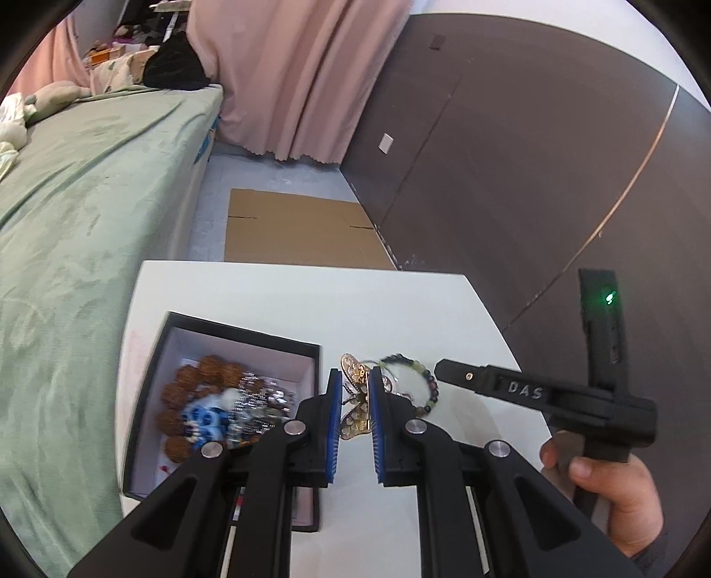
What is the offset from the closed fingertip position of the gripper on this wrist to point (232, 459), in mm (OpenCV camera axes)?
(-36, 11, -65)

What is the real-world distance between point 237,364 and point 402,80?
148.3 cm

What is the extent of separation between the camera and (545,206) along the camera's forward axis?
0.561m

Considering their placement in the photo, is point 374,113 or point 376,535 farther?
point 374,113

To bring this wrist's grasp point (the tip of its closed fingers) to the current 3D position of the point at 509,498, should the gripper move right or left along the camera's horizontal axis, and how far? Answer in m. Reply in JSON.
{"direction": "right", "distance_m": 0.035}

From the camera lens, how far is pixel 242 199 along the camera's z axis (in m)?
1.109

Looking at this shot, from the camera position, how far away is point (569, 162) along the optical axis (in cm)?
46.8

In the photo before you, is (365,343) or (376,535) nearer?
(376,535)

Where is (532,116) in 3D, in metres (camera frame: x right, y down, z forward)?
(0.520, -0.554, 0.530)

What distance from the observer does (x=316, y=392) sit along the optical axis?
0.527 ft

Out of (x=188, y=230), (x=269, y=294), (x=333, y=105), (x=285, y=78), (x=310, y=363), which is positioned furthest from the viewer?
(x=333, y=105)

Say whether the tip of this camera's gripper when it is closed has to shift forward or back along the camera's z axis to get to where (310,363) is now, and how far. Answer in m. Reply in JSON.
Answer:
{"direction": "forward", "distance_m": 0.047}

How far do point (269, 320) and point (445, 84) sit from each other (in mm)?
1156

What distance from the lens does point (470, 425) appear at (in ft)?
0.806

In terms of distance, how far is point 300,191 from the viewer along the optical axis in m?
1.314

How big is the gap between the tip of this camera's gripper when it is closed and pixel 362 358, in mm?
127

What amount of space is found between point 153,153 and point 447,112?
98.8 cm

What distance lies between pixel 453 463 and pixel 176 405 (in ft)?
0.544

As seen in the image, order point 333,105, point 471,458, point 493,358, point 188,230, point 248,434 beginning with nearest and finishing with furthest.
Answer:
point 471,458, point 248,434, point 493,358, point 188,230, point 333,105

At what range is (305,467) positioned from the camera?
6.6cm

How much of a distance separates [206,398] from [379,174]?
4.368ft

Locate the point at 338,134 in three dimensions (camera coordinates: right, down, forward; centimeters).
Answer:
(-9.8, -100.3, 139.2)

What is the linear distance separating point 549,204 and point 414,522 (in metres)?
0.743

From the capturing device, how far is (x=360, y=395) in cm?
13.6

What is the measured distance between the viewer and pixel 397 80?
106.0 cm

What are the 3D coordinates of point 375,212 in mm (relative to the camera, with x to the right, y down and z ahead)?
(101, -455, 1301)
